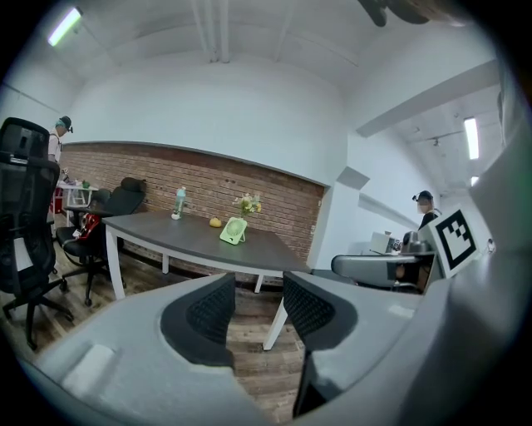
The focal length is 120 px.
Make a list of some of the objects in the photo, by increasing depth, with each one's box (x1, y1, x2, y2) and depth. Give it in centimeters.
white table: [104, 211, 310, 350]; 63.2 cm
green plastic fan: [219, 217, 247, 245]; 76.6 cm
light blue bottle: [171, 186, 186, 220]; 89.9 cm
yellow flower bouquet: [233, 193, 262, 218]; 96.0 cm

